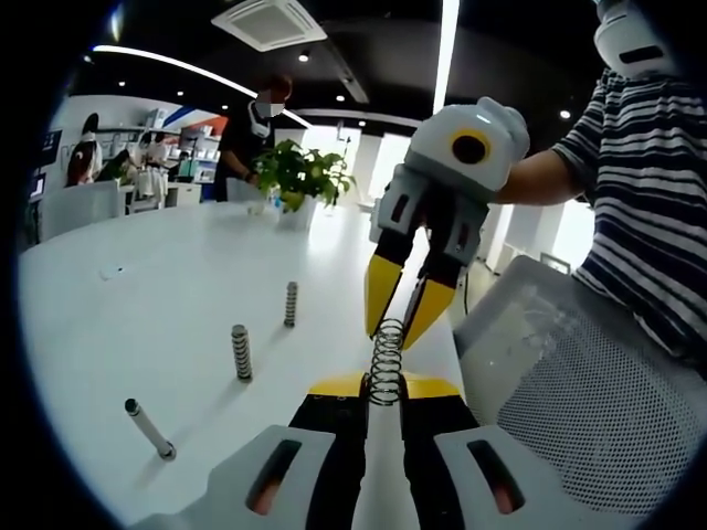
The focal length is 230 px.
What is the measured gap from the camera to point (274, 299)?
1.080ft

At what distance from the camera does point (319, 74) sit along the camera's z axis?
2756mm

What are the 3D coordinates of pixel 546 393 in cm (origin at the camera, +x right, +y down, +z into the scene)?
(18.4, 12.9, 17.0)

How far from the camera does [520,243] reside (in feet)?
11.88

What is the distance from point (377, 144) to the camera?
4160 millimetres

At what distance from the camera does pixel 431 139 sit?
0.14 metres

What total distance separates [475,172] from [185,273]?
446 millimetres

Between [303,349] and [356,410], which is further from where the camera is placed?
[303,349]

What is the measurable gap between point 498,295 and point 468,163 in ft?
0.82

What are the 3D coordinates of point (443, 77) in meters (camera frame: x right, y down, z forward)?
(0.967, -2.639, 2.248)

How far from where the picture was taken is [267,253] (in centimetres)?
51.0

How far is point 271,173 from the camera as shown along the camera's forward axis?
2.466 ft

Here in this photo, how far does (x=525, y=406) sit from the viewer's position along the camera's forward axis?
0.18 m

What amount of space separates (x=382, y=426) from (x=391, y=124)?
4.84 m

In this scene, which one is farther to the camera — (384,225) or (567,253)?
(567,253)

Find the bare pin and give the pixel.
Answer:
(146,430)

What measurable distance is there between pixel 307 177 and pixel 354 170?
158.34 inches

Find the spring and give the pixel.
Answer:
[386, 356]

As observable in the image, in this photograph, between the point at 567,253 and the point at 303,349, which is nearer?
the point at 303,349
